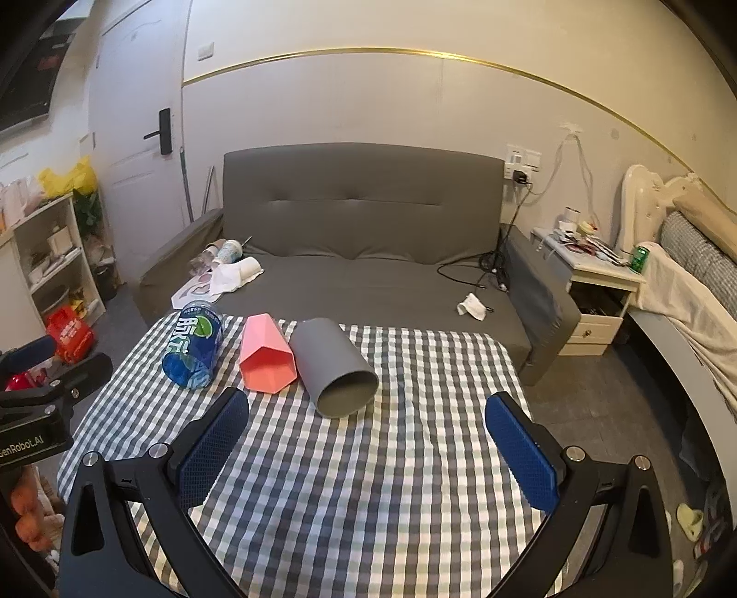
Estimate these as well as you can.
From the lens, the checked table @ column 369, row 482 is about 22.8 cm away.
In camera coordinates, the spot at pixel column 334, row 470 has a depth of 23.9 cm.
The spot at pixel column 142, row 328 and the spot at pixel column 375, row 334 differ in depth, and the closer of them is the spot at pixel column 375, row 334.
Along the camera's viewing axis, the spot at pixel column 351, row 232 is 107.0 cm out.
